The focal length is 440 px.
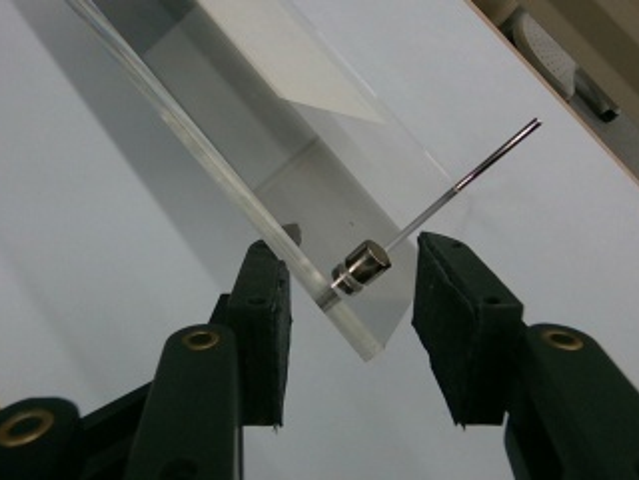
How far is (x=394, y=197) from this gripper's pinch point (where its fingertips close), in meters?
0.169

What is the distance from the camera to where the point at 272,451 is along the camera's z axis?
0.178 metres

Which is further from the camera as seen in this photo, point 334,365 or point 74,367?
point 334,365

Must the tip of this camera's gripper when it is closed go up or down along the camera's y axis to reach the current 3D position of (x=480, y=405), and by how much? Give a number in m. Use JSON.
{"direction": "down", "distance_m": 0.023}

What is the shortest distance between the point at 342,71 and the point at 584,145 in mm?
259

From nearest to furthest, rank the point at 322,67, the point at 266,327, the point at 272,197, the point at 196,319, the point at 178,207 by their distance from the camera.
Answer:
the point at 266,327 → the point at 196,319 → the point at 178,207 → the point at 272,197 → the point at 322,67

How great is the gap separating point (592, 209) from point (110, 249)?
36.8cm

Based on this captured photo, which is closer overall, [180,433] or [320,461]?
[180,433]

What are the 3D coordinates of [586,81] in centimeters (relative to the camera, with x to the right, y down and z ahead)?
(109.8, -65.5, 178.2)

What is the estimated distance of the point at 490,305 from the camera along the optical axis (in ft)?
0.238

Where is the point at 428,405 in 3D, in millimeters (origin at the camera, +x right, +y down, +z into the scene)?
(54, 82, 215)

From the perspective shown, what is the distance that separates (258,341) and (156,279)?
132 mm

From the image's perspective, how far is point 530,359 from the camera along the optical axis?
6.8 centimetres

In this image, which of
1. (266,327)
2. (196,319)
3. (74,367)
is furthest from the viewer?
(196,319)

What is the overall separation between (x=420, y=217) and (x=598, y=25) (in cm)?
130.0

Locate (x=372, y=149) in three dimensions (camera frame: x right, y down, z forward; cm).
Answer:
(3.5, -6.0, 28.7)

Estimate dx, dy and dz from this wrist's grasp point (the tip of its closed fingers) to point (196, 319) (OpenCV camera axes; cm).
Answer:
(-6.2, 2.8, 7.8)

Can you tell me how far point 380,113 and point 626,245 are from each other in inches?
9.40

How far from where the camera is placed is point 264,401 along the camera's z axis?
77 millimetres

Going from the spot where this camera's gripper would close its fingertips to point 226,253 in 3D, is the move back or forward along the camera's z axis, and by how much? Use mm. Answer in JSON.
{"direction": "forward", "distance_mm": 98}

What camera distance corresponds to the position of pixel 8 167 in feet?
0.621

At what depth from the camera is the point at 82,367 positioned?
16.5 centimetres

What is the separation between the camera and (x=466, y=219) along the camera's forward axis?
0.293 metres

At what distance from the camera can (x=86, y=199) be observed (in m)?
0.196

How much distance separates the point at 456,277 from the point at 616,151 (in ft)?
6.909

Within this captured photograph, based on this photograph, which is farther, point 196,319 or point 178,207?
point 178,207

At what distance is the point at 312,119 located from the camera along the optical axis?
0.278m
